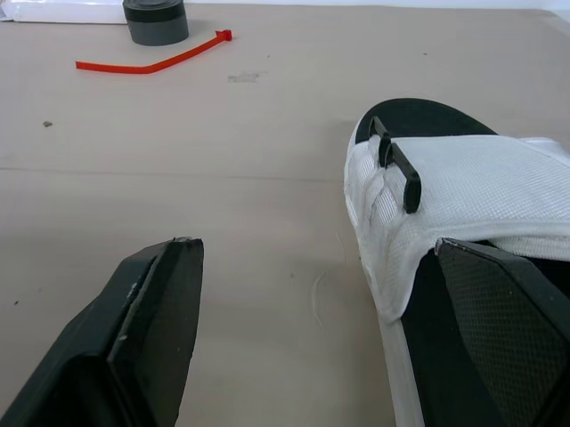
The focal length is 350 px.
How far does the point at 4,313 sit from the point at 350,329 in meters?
0.150

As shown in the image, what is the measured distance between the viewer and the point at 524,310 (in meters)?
0.065

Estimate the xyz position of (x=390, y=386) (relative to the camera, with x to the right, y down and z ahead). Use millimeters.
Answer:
(36, 61, 123)

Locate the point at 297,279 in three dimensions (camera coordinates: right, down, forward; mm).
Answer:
(4, 29, 161)

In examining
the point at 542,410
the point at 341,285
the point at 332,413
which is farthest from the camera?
the point at 341,285

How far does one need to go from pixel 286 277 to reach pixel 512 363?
10.5cm

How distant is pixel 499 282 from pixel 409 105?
169 millimetres

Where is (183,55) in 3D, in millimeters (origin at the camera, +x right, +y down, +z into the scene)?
(-107, -163, 350)

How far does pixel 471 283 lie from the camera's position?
0.083 meters

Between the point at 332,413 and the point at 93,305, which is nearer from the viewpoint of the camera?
the point at 93,305

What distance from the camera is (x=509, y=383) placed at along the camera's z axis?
6.8cm

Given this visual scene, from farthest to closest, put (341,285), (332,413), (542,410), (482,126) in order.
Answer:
1. (482,126)
2. (341,285)
3. (332,413)
4. (542,410)

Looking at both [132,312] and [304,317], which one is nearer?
[132,312]

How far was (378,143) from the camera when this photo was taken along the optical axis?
0.157m

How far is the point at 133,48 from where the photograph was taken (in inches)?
14.80

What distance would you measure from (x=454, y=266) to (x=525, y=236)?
44mm

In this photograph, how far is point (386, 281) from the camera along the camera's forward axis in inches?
4.86

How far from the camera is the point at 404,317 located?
117 mm

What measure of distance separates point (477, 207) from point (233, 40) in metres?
0.360

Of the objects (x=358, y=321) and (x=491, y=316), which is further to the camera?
(x=358, y=321)

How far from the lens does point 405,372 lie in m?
0.114

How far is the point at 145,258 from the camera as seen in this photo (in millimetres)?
74

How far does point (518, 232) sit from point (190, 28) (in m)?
0.424
